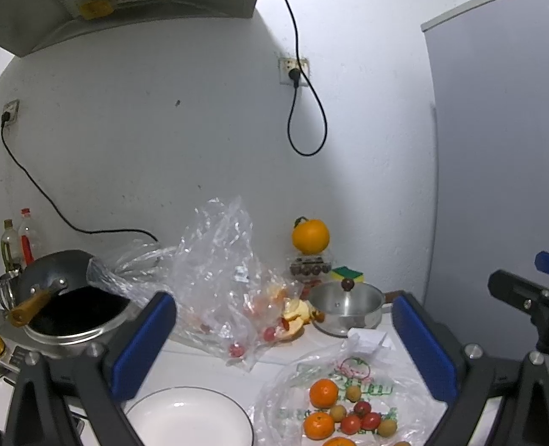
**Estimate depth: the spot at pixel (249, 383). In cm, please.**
36.8 cm.

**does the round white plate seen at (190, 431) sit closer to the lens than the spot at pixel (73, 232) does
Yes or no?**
Yes.

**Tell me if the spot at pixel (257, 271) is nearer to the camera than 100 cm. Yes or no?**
Yes.

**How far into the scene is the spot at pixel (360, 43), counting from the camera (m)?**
0.700 m.

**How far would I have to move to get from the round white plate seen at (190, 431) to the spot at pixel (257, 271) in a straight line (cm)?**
32.0 cm.

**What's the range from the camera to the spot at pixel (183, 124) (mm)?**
644 mm.

